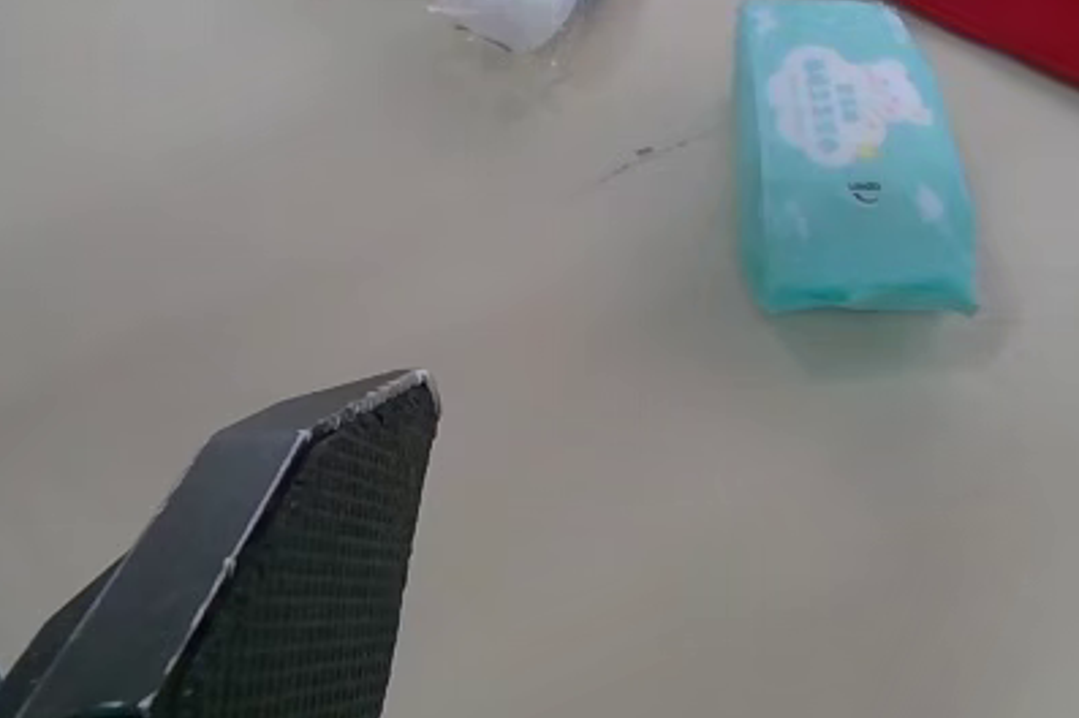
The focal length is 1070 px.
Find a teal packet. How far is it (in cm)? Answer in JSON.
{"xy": [854, 199], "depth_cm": 20.7}
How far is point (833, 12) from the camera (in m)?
0.25
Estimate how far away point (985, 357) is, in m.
0.21
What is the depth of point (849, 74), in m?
0.23
